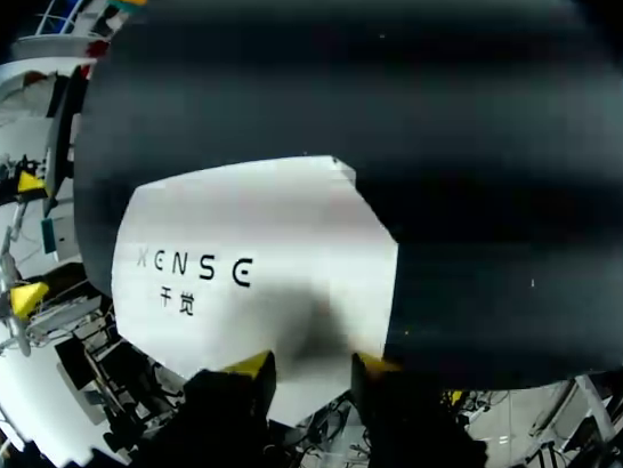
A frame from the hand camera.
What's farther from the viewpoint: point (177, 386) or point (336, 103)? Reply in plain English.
The farther one is point (177, 386).
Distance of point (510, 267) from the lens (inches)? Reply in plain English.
It's about 4.7 inches away.
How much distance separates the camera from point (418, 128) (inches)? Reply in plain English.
I'd say 5.2 inches.
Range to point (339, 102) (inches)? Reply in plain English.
The depth is 5.8 inches.
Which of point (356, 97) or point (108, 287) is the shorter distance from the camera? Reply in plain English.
Point (356, 97), it seems.
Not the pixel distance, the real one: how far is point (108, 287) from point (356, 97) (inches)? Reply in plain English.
About 20.4 inches apart.
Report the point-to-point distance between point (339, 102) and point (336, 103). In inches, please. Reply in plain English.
My estimate is 0.1 inches.
